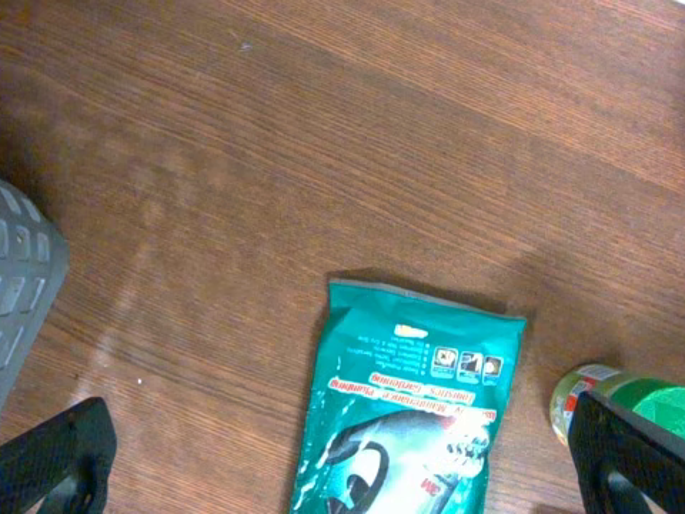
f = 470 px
[request] Leave the rightmost of the two items and take the other. Which one gets taken, the green packet @ [418, 351] or the green-lidded jar?
[reply] the green packet
[request] Does a tool sliding straight from the green-lidded jar to the green packet @ [418, 351] move toward the image's left edge?
[reply] yes
